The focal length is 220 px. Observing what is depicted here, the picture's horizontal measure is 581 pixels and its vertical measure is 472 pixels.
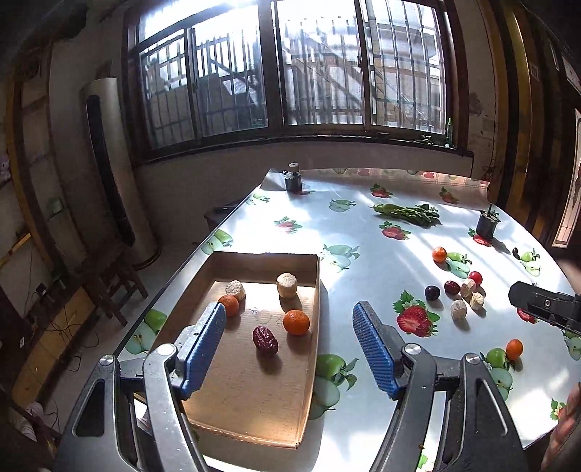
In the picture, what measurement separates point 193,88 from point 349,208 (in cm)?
158.0

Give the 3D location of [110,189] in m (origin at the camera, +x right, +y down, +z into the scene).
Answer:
(-1.426, -0.441, 1.310)

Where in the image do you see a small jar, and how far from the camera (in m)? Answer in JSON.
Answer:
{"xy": [293, 180], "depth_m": 0.740}

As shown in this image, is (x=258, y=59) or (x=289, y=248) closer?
(x=289, y=248)

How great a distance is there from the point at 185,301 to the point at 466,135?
1.73 m

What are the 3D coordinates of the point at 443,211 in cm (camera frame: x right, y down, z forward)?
(48.5, -10.6, 57.7)

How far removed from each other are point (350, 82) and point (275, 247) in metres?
1.34

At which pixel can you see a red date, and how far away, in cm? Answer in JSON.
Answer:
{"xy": [265, 340], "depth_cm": 25.8}

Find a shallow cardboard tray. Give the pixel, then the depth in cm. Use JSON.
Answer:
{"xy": [254, 407], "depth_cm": 20.5}

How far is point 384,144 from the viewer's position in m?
1.20

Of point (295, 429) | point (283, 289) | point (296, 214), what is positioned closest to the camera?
point (295, 429)

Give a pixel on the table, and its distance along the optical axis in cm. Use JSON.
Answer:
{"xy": [363, 261], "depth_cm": 41.5}

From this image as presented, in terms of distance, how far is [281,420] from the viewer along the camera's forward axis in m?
0.19

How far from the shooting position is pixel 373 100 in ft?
3.85

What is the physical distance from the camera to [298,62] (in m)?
1.13

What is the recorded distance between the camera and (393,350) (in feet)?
0.24

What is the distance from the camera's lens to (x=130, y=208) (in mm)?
1519

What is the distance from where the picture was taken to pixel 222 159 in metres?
1.46

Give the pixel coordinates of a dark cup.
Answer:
[487,224]

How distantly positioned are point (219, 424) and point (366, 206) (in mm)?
625

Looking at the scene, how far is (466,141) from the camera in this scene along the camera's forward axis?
103.0 centimetres
